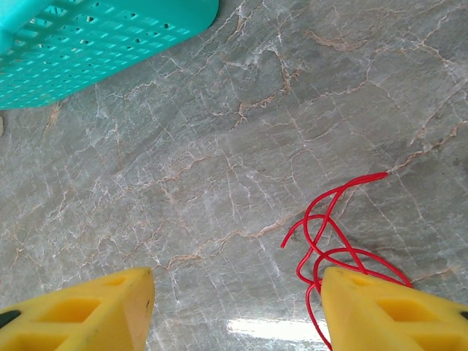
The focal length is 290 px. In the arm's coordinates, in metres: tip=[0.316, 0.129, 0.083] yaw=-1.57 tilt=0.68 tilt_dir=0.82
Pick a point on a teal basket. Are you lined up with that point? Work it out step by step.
Teal basket: pixel (62, 45)
Where the gripper would land if lowered vertically: (302, 238)
Gap right in the image ~ -0.095 m
Gap up in the image ~ 0.096 m
Image right, in the arm's axes = (cos(yaw), sin(yaw)) = (cos(-1.57), sin(-1.57)) = (0.001, -1.000)
Image up, in the arm's axes = (-sin(yaw), cos(yaw)) = (1.000, 0.001)
Move = gap right * image right + gap up * image up = -0.095 * (0.001, -1.000) + 0.096 * (1.000, 0.001) = (0.096, 0.095) m
New position = tip + move = (0.316, 0.129) + (0.096, 0.095) = (0.412, 0.224) m
Distance to move = sqrt(0.096**2 + 0.095**2) = 0.135 m
Lined up (within 0.02 m)? 0.135 >= 0.02, so no
